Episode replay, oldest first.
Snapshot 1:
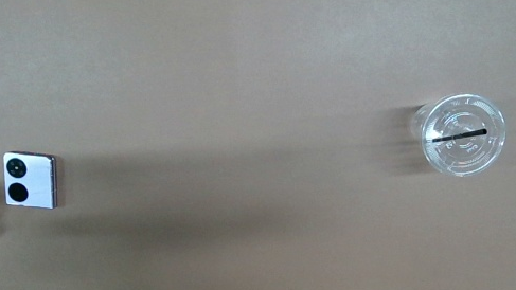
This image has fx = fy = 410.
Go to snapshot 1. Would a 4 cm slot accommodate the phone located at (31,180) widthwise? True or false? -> false
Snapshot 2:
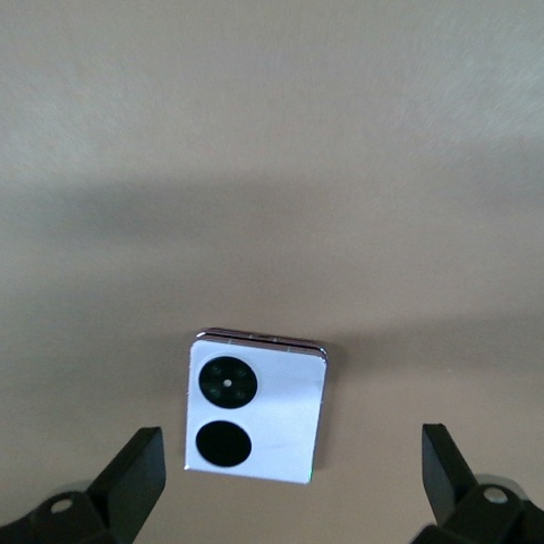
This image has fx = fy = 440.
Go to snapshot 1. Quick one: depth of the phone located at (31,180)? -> approx. 63.8 cm
